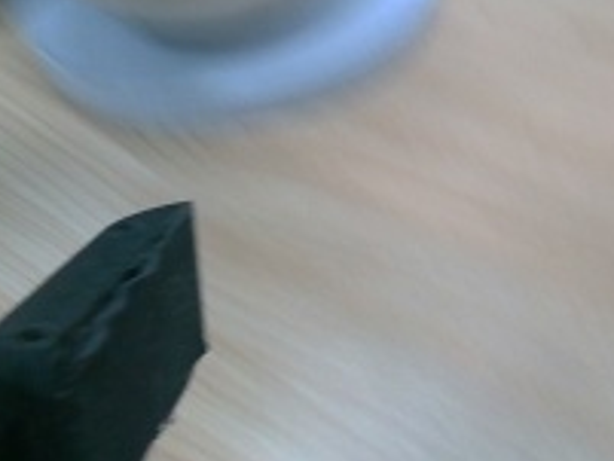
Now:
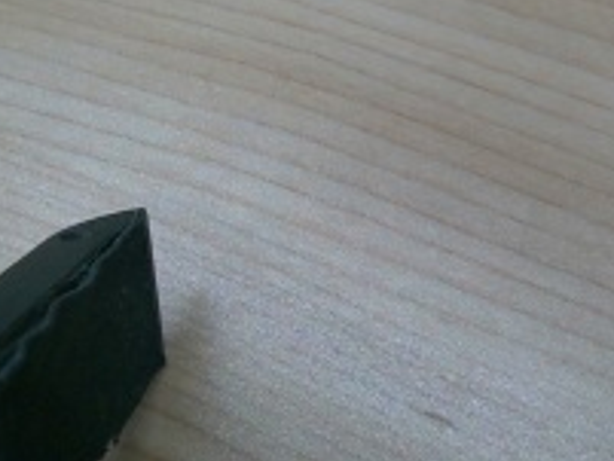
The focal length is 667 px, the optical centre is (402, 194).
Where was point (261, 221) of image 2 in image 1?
[411, 441]
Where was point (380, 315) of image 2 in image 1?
out of view
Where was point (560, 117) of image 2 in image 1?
out of view
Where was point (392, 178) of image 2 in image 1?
[503, 422]
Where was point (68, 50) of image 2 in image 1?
[289, 292]
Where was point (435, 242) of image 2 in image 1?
out of view
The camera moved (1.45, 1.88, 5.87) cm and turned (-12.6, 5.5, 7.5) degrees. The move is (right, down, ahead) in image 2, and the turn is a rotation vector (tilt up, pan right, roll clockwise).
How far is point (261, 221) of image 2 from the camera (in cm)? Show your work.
Match in image 1: (411, 441)
Lens distortion: small
With the camera's turn undone = (411, 441) rotated by (12.6, -5.5, -7.5) degrees = (369, 286)
Parallax in x = 369 - 261 = 108 px
Pixels from centre = 369 - 402 = -33 px
Depth = (focal length × move right - pixels from centre × move ahead) / parallax = (667 × 1.45 - (-33) × 5.87) / 108 = (967.15 - (-193.71)) / 108 = 1160.86 / 108 = 10.7 cm
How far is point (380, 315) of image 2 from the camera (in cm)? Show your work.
Match in image 1: out of view, so can't triangulate
Depth by eye ≈ 9.9 cm
